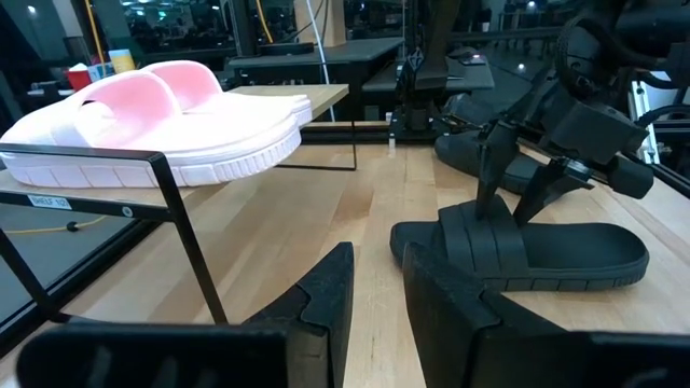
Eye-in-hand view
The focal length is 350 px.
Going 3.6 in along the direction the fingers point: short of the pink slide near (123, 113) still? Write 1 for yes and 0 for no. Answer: 1
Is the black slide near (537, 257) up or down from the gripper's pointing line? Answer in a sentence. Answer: In the end effector's frame, pointing straight at the black slide near (537, 257) requires the gripper to move down.
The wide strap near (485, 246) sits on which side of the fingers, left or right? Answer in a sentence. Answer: The side of the gripper that the wide strap near (485, 246) is on is the right.
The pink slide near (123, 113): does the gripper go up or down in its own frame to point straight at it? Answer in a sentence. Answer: In the end effector's frame, the vertical direction toward the pink slide near (123, 113) is up.
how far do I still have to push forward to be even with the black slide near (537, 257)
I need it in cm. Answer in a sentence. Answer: The forward offset of the black slide near (537, 257) from the gripper's fingertips along the approach axis is 19.3 cm.
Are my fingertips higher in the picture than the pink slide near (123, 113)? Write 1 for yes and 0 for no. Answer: 0.
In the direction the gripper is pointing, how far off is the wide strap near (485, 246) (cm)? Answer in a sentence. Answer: Along the gripper's pointing direction, the wide strap near (485, 246) lies ahead of the fingertips by 19.1 cm.
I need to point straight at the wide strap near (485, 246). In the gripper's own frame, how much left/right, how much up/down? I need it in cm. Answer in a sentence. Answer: The sideways and vertical offset from the gripper's axis to the wide strap near (485, 246) is 11.6 cm to the right and 9.7 cm down.
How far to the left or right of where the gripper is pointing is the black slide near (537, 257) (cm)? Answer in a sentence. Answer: The side-to-side move that centers the gripper on the black slide near (537, 257) is 16.8 cm to the right.
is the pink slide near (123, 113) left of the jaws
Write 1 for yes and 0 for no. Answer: 1
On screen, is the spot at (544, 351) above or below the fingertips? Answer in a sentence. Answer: In the picture, the spot at (544, 351) is below the fingertips.
